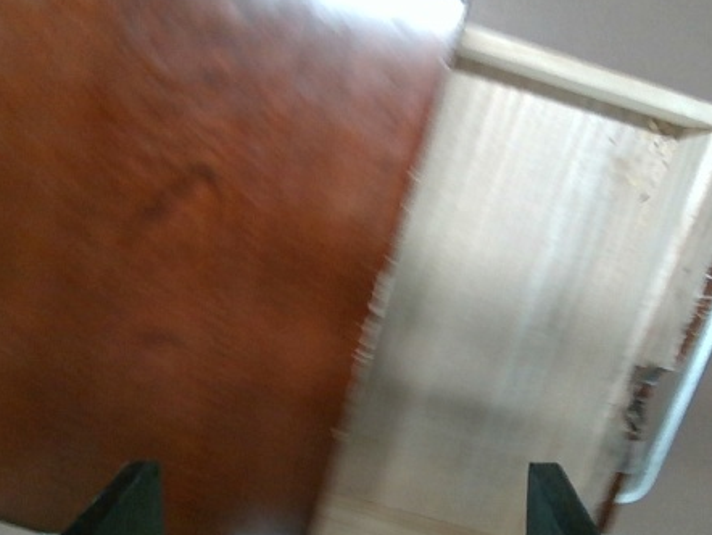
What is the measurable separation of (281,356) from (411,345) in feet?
0.395

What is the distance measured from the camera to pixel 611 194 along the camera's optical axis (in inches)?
15.05

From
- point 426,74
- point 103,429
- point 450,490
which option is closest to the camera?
point 426,74

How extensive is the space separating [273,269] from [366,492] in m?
0.207

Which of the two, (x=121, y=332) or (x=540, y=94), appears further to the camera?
(x=540, y=94)

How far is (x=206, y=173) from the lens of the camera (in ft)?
1.006

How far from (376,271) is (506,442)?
191 millimetres

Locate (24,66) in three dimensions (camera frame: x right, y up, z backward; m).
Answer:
(-0.161, 0.098, -0.305)

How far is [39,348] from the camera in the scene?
1.117 feet

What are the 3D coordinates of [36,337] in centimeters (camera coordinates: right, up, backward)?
(-17.0, -3.7, -33.9)

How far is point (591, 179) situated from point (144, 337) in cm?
27.8

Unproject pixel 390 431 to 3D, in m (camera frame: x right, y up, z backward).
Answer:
(0.024, -0.112, -0.433)

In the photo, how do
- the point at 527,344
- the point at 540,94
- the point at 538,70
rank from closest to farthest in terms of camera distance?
the point at 538,70, the point at 540,94, the point at 527,344

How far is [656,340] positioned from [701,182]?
0.307 ft

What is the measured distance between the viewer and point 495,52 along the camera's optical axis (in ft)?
1.053

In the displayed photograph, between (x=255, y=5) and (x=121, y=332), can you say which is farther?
(x=121, y=332)

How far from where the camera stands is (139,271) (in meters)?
0.323

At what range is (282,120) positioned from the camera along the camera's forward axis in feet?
0.972

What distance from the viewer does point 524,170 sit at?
0.383 m

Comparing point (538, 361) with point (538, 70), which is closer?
point (538, 70)

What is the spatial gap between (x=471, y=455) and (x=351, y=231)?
21.0 centimetres

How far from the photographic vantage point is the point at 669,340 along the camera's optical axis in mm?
344

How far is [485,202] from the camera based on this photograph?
390 mm
